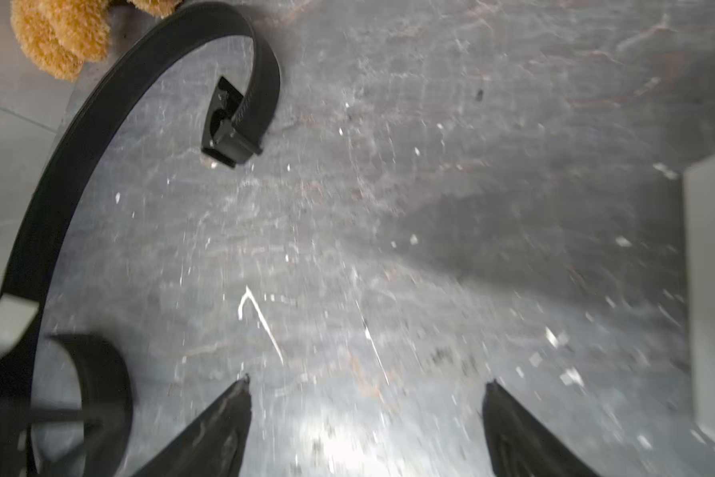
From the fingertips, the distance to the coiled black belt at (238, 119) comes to 22.5 centimetres.
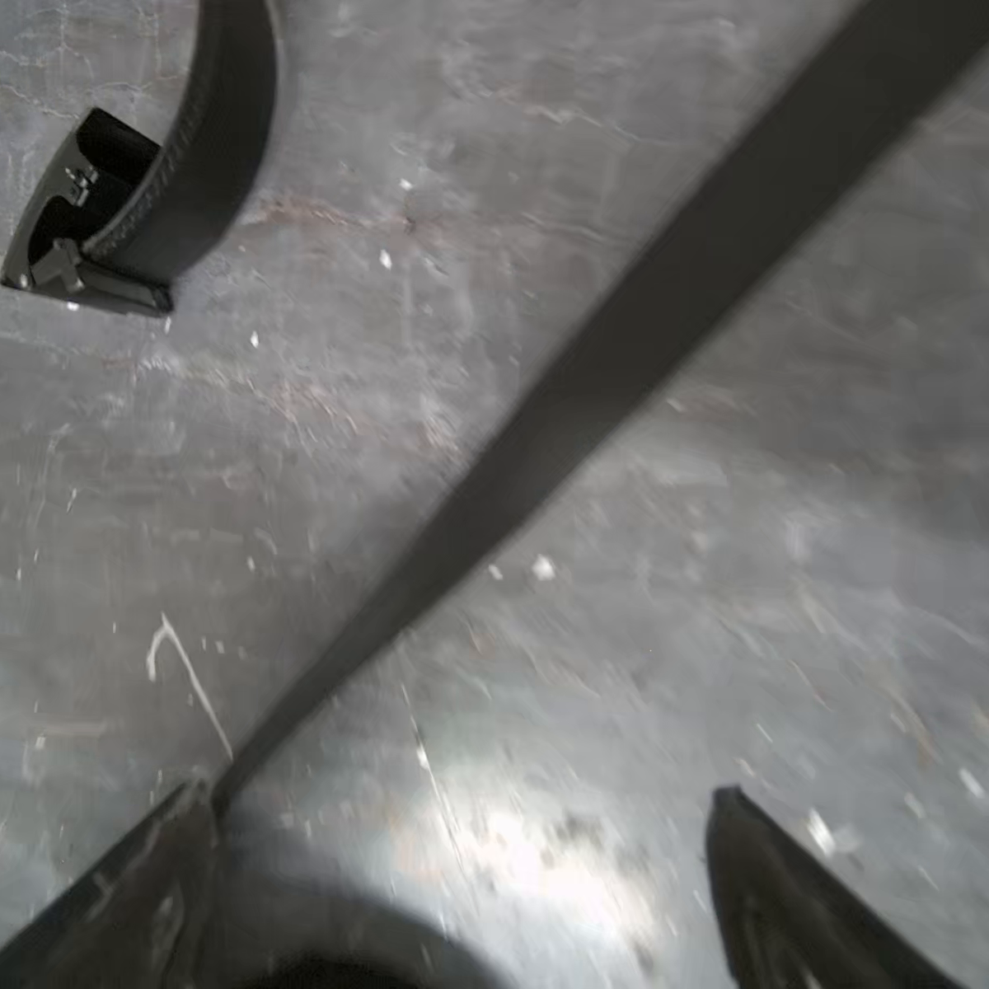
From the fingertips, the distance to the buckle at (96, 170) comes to 20.6 centimetres.
